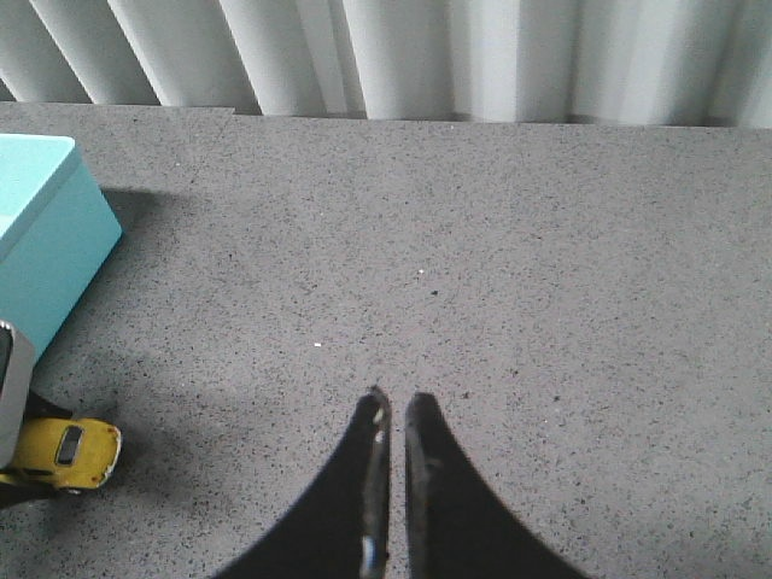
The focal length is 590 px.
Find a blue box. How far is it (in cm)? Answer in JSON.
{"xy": [60, 229], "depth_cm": 47.4}
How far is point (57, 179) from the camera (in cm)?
46.3
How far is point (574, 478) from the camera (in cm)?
36.1
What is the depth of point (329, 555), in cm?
6.6
